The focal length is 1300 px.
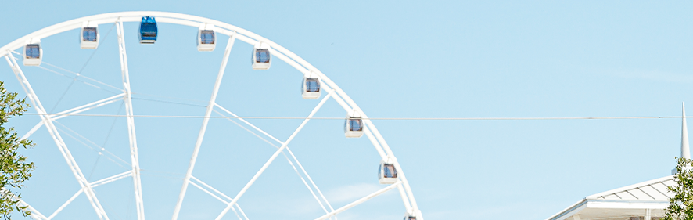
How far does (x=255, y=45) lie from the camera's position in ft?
150

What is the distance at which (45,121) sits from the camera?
4374cm

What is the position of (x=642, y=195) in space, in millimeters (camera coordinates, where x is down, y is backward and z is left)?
(2191, -32830, -7621)

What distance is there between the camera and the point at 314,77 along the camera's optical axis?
4671 cm

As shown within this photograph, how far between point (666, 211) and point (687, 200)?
205 centimetres

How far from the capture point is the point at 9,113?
48.8 feet

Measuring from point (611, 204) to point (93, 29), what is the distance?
20.0m

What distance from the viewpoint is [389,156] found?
46655 millimetres

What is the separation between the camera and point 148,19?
4459 centimetres

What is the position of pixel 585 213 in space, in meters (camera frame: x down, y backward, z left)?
(2.61, -32.32, -6.03)

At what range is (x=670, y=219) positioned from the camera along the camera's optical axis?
23405 millimetres

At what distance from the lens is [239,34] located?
151 feet

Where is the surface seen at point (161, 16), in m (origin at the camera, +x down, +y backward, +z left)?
(-3.17, -44.96, 6.22)

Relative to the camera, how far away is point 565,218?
1278 inches
